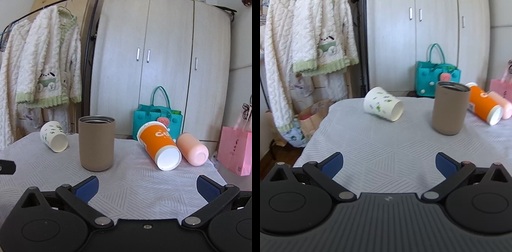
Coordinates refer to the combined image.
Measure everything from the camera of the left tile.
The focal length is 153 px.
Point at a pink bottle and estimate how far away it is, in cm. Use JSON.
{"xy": [192, 151], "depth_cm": 35.7}
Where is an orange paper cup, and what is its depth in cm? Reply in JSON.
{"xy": [159, 143], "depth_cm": 34.3}
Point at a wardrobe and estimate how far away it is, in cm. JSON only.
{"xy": [155, 61], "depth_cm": 95.6}
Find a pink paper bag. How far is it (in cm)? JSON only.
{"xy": [236, 151], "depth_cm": 82.3}
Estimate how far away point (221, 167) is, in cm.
105.1
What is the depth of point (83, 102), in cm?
94.9
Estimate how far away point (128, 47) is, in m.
0.90
